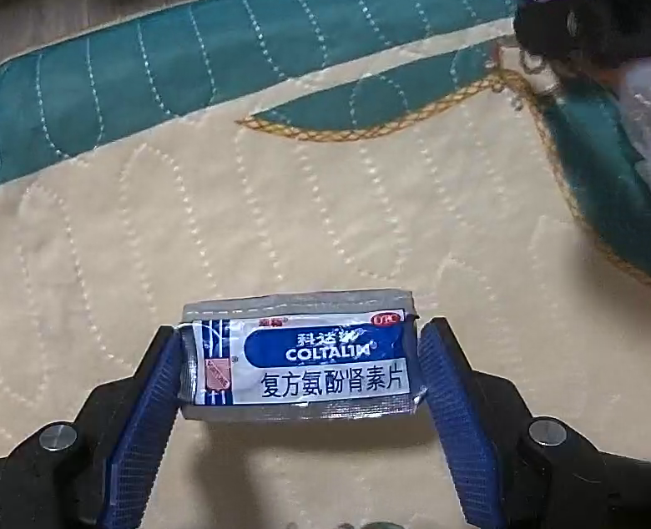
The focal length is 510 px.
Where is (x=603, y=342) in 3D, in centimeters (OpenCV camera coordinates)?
(8.9, 2.7, 14.7)

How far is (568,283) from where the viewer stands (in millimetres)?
151

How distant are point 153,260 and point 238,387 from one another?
0.05 m

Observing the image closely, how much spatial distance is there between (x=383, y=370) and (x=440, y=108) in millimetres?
92

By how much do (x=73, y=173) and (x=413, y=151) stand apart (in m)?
0.11

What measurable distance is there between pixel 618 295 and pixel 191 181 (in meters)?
0.14

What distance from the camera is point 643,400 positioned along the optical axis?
5.59 inches

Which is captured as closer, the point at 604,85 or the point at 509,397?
the point at 509,397

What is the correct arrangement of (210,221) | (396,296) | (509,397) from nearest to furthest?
(509,397) → (396,296) → (210,221)

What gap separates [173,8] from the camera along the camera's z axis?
0.528 ft

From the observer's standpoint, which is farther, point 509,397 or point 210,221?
point 210,221

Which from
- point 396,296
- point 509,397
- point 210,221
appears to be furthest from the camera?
point 210,221

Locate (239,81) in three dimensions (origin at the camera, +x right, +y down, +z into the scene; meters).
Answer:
(-0.027, -0.057, 0.153)

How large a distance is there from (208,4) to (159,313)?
0.11m

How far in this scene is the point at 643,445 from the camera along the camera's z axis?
0.14 metres

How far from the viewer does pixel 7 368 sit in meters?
0.13

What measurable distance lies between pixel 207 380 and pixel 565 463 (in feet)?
0.25

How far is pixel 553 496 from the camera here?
63 mm

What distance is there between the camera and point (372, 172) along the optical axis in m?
0.15

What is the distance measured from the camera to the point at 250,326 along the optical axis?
11.4 cm

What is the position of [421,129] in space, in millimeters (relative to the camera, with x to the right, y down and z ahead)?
(31, -43, 159)

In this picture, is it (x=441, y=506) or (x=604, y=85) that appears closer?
(x=441, y=506)

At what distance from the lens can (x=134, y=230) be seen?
143 mm
